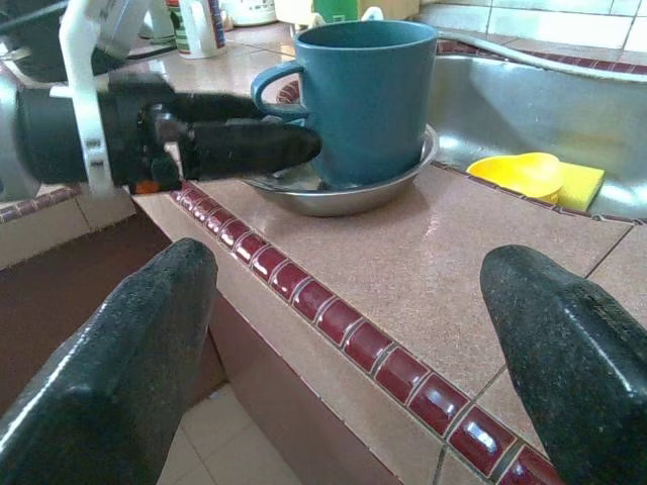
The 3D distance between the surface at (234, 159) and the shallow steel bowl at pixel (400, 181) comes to 100 mm.
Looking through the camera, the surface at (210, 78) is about 565 mm away.
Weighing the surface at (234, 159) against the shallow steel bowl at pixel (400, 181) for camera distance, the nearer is the surface at (234, 159).
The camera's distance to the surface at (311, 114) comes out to 248 mm.
